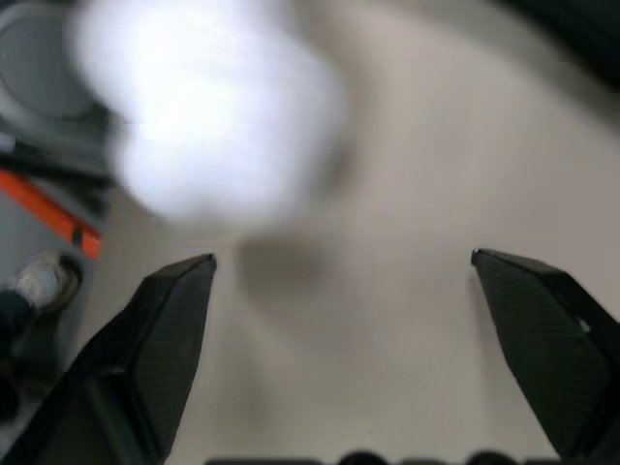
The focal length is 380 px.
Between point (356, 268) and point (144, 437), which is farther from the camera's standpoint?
point (356, 268)

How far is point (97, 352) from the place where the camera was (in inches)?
2.44

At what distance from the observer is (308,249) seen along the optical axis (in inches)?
4.22

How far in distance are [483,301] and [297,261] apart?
0.162 feet

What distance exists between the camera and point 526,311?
0.265 feet

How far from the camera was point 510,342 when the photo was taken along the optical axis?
88mm

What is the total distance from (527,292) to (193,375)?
75 millimetres

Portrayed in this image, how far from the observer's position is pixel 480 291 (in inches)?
3.83

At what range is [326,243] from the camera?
0.352 feet

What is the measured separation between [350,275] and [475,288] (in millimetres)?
32

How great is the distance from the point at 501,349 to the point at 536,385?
0.013 meters

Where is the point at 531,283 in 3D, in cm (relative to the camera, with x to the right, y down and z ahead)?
(4.7, 1.1, 7.9)

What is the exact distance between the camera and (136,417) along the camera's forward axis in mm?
63

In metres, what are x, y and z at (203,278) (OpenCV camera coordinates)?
(-0.025, 0.011, 0.094)

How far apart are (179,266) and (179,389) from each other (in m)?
0.027

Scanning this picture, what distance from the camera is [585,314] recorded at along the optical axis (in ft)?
0.221

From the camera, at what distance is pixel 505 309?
0.297 feet

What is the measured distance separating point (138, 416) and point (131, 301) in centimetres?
2.1

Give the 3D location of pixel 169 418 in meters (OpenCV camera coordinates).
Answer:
(-0.026, 0.035, 0.072)
